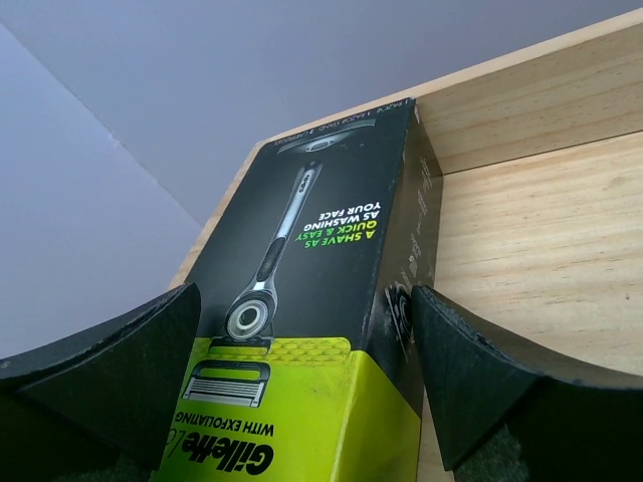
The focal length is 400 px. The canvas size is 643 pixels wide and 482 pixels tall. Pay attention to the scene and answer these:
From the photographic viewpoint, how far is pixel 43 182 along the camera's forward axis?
1.208ft

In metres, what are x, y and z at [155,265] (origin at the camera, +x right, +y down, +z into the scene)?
(-0.191, 0.023, 0.458)

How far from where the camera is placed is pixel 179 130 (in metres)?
0.400

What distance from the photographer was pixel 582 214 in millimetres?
169

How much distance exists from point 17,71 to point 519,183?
0.432 m

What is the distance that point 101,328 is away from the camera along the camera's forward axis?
98 millimetres

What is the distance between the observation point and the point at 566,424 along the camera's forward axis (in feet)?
0.189

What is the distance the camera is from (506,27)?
0.822ft

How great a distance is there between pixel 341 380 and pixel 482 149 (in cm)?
15.9

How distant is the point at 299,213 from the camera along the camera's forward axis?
17.2cm

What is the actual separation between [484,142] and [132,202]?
0.377 m

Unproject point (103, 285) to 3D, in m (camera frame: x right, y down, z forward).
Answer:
(-0.224, 0.042, 0.407)

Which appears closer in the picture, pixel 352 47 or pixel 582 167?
pixel 582 167

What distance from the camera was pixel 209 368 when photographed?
134 millimetres

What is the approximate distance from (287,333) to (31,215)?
1.135 ft

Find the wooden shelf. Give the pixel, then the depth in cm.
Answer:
(543, 231), 17.3 cm

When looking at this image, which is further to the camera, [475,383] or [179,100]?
[179,100]

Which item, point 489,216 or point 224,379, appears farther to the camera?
point 489,216
